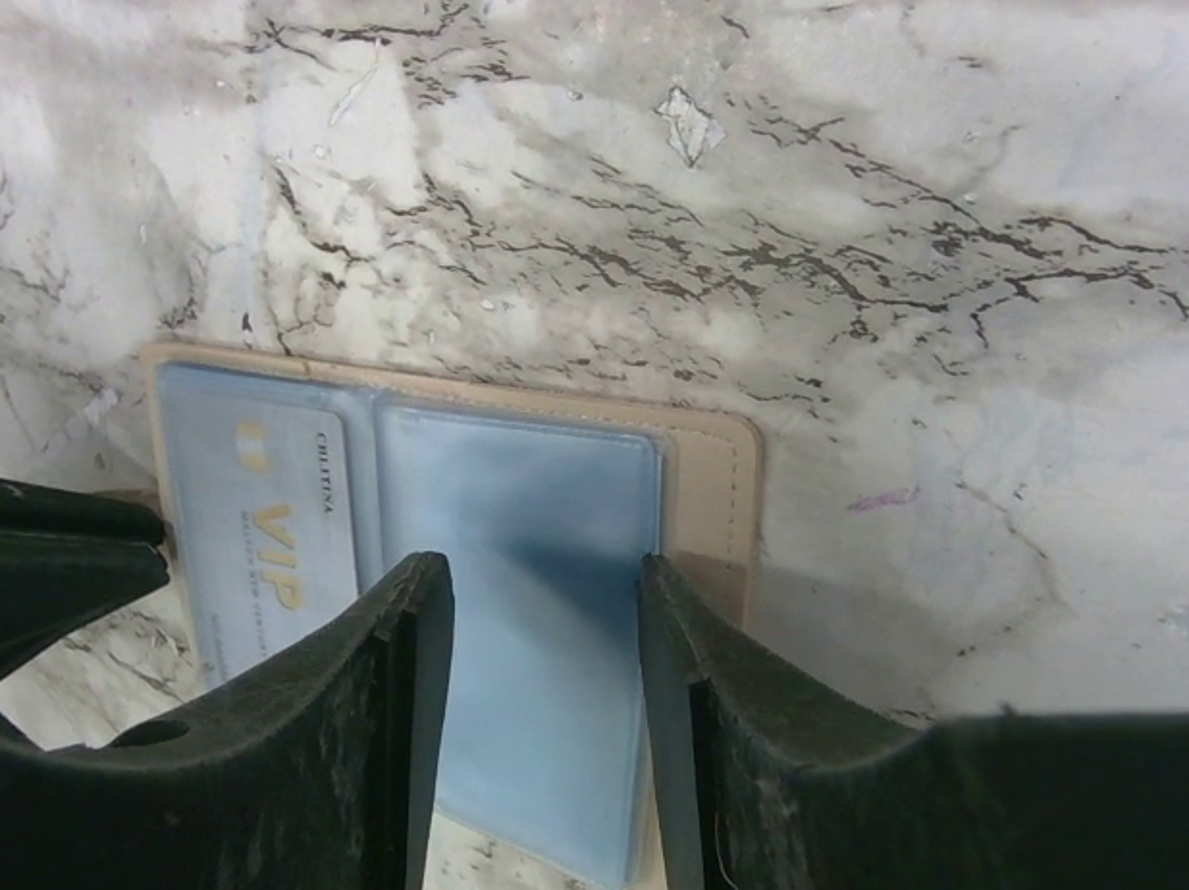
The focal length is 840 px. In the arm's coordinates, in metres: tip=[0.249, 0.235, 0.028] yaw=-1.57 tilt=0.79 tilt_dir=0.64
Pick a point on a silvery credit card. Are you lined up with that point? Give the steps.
Silvery credit card: at (257, 451)
Going straight down, the gripper lands at: (576, 552)
Error right in the image ≈ -0.085 m
Error up in the image ≈ 0.010 m
Image right, in the arm's axes = (cos(yaw), sin(yaw)) = (cos(-1.57), sin(-1.57)) = (0.001, -1.000)
Image up, in the arm's axes = (-sin(yaw), cos(yaw)) = (1.000, 0.001)
Move = error right * image right + error up * image up = -0.085 * (0.001, -1.000) + 0.010 * (1.000, 0.001) = (0.010, 0.085) m
Target = tip + move = (0.249, 0.235) + (0.010, 0.085) = (0.259, 0.320) m
Length of the move = sqrt(0.010^2 + 0.085^2) = 0.086 m
Lined up (within 0.02 m)? 0.086 >= 0.02, so no
